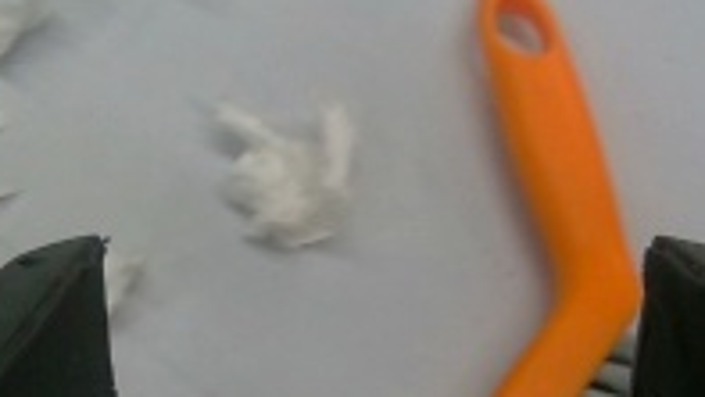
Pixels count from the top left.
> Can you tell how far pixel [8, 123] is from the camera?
9.0 in
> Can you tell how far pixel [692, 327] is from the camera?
3.5 in
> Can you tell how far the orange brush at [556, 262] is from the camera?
7.9 in
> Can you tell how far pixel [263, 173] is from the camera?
8.4 in
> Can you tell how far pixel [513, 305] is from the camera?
8.0 in
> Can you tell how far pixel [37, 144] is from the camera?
8.9 in
